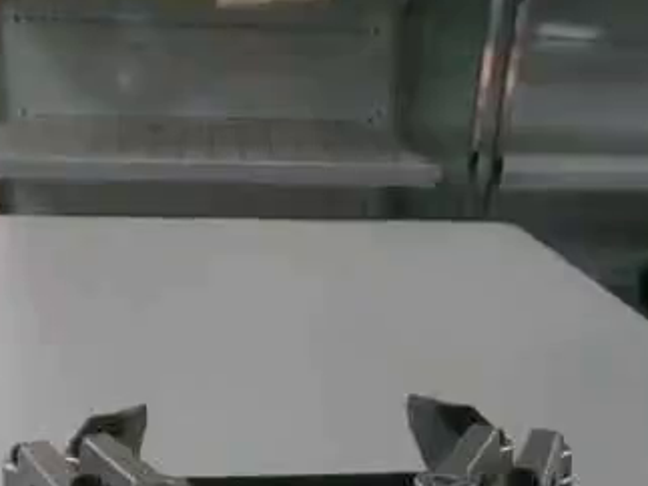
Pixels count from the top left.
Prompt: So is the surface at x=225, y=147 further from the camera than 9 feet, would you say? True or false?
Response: false

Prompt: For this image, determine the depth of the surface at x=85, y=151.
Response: From where the picture was taken, the surface at x=85, y=151 is about 4.0 feet away.

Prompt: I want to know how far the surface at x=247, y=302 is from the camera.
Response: In camera coordinates, the surface at x=247, y=302 has a depth of 1.6 feet.

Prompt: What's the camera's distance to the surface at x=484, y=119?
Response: The z-distance from the camera to the surface at x=484, y=119 is 3.7 feet.

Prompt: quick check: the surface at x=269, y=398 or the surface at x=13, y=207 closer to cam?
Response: Comparing the surface at x=269, y=398 with the surface at x=13, y=207, the nearer to the camera is the surface at x=269, y=398.

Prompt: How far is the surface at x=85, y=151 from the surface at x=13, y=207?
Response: The surface at x=13, y=207 lies at a distance from the surface at x=85, y=151 of about 1.4 feet.

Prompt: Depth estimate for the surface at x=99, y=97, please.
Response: Seen from the camera, the surface at x=99, y=97 lies at a depth of 4.9 feet.

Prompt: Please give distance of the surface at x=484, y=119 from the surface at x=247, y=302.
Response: Between the surface at x=484, y=119 and the surface at x=247, y=302, the distance is 2.5 feet.

